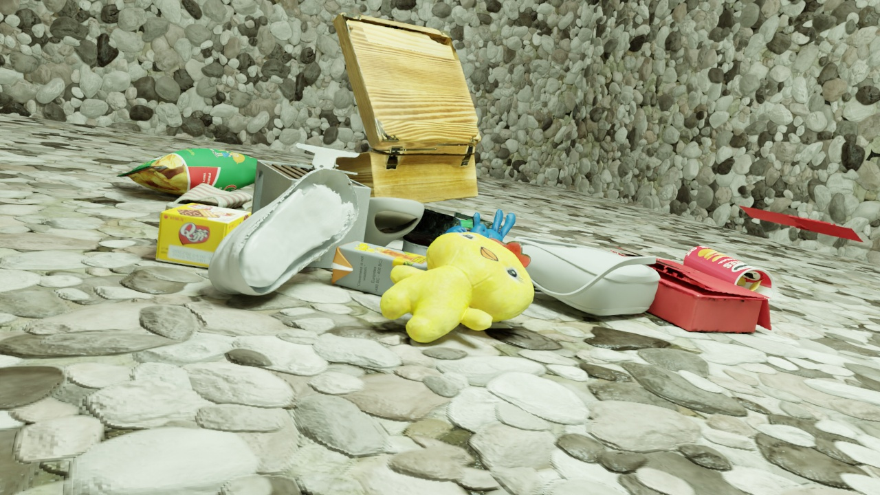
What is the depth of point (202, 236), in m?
0.772
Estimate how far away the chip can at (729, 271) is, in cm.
118.1
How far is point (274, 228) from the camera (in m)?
0.702
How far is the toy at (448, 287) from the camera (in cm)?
70.0
